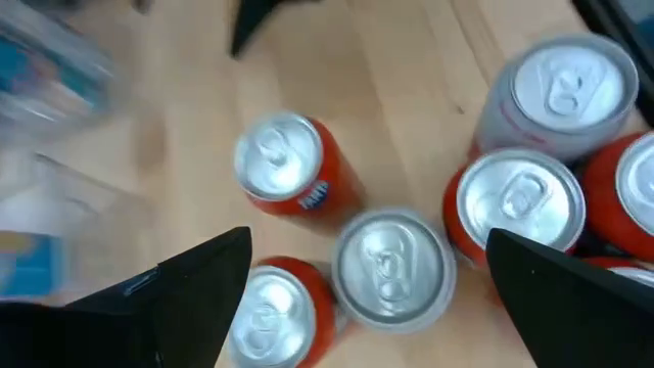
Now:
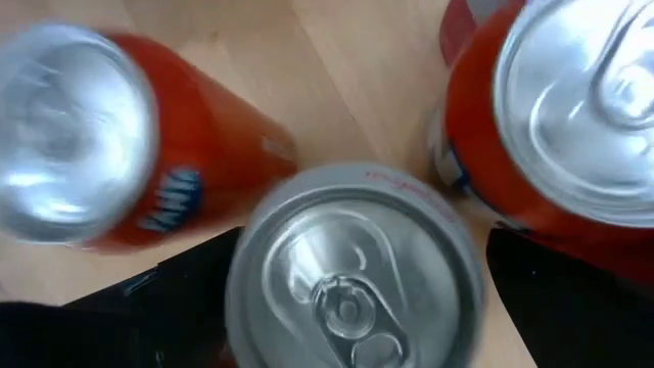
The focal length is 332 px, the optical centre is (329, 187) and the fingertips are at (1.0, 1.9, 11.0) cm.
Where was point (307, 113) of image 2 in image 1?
[377, 175]
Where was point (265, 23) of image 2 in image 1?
[361, 115]
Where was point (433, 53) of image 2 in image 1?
[465, 157]
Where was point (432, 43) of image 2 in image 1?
[466, 152]
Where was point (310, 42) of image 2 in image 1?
[388, 133]
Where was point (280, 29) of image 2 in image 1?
[370, 122]
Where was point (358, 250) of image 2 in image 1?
[400, 242]
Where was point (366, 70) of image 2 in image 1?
[422, 157]
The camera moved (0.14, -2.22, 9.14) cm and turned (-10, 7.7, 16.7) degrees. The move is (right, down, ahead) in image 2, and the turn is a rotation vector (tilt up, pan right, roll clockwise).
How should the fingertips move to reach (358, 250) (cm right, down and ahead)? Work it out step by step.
Match in image 1: (400, 242)
Lens distortion: small
With the camera's turn undone = (400, 242) rotated by (10, -7.7, -16.7) degrees = (359, 168)
Shift in y = 168 - 250 = -82 px
Pixels from centre = 168 - 187 = -19 px
Depth = (focal length * move down - pixels from centre * move ahead) / shift = (332 * (-2.22) - (-19) * 9.14) / (-82) = (-737.04 - (-173.66)) / (-82) = -563.38 / (-82) = 6.9 cm
Right of the camera = (x - centre x) * depth / focal length = (358 - 329) * 6.9 / 332 = 0.6 cm
Down from the camera = (y - centre y) * depth / focal length = (250 - 187) * 6.9 / 332 = 1.3 cm
Offset = (right, down, depth) - fingertips = (0.6, 1.3, 6.9) - (1.0, 1.9, 11.0) = (-0.4, -0.6, -4.1) cm
Between the fingers? no
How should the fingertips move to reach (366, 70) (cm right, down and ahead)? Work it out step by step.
Match in image 1: (422, 157)
Lens distortion: small, but the shift is too small to rely on once the turn is undone
Depth by eye ≈ 18.5 cm
Right of the camera = (x - centre x) * depth / focal length = (366 - 329) * 18.5 / 332 = 2.1 cm
Down from the camera = (y - centre y) * depth / focal length = (70 - 187) * 18.5 / 332 = -6.5 cm
Offset = (right, down, depth) - fingertips = (2.1, -6.5, 18.5) - (1.0, 1.9, 11.0) = (1.1, -8.4, 7.5) cm
Between the fingers? no
